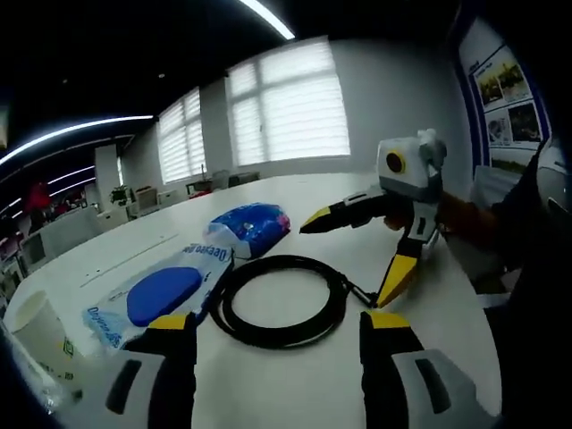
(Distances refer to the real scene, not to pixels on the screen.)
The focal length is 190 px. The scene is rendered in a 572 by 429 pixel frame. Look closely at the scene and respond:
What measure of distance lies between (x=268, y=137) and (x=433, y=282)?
2.538m

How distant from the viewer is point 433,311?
0.403 feet

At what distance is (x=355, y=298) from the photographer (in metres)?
0.171

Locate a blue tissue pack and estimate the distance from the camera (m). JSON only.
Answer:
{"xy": [250, 228], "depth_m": 0.310}

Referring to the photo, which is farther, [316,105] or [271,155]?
[271,155]

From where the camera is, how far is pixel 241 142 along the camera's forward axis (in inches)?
99.35

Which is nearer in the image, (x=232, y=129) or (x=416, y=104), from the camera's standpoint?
(x=416, y=104)

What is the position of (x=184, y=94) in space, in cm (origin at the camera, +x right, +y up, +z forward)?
(-195.6, 262.1, 266.4)

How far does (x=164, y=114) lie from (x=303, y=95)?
324.0 cm

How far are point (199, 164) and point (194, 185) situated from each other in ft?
1.839

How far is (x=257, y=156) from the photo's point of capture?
248.6 cm

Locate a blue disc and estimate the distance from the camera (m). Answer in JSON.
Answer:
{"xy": [161, 295], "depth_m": 0.174}

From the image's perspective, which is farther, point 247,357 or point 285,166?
point 285,166

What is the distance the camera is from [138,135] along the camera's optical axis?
3.577 meters

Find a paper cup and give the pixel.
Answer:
[36, 331]

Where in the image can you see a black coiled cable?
[282, 299]

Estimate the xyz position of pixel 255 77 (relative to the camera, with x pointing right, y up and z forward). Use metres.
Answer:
(-0.410, 2.161, 2.075)

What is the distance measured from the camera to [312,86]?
1833 millimetres

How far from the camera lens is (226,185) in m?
2.335

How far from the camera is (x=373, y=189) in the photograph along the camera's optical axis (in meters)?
0.242

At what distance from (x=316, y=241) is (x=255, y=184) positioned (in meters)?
1.111

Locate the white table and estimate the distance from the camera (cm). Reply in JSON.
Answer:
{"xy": [286, 384], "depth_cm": 9.5}
